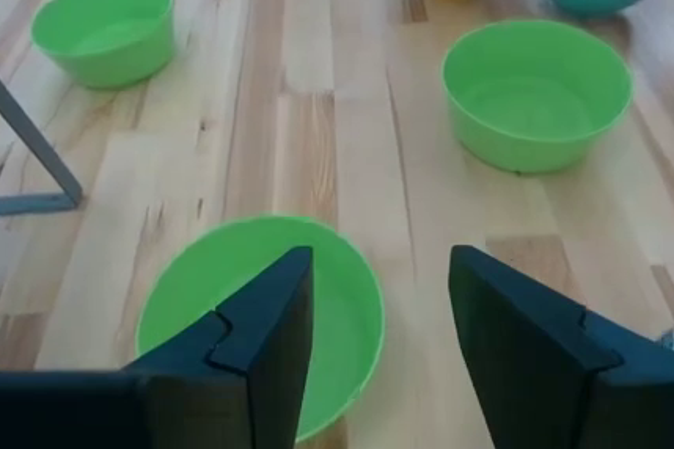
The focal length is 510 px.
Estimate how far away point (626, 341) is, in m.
0.07
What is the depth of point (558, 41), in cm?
36.3
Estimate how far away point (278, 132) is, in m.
0.38
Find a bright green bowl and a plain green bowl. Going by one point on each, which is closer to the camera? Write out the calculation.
Bright green bowl: at (102, 29), depth ~ 47.6 cm
Plain green bowl: at (534, 76), depth ~ 38.5 cm
Depths: 38.5 < 47.6
Closer to the camera: plain green bowl
